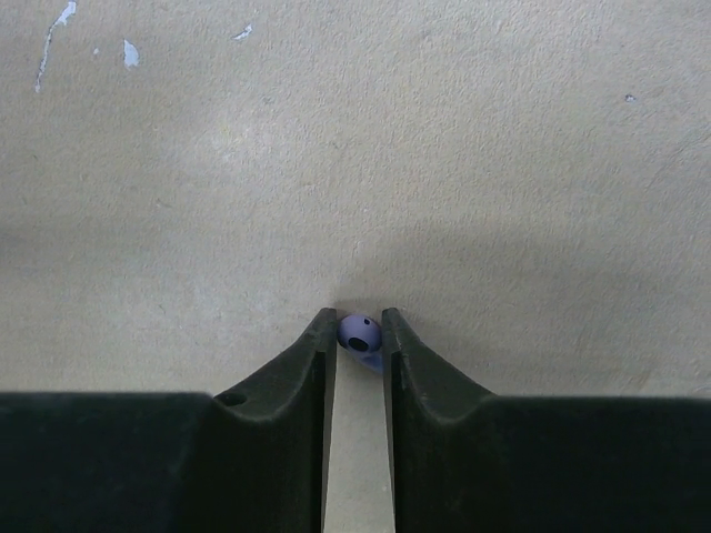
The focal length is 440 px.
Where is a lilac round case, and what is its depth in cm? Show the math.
Pixel: (359, 332)
Endpoints: (358, 314), (360, 362)
Apparent size = √((360 − 358)² + (362 − 314)²) = 48 px
Physical size ≈ 1.7 cm
Depth = focal length × physical size ÷ apparent size = 440 × 1.7 ÷ 48 = 15.6 cm
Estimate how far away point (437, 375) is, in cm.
8.9
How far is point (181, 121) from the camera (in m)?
0.139
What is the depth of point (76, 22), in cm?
13.3
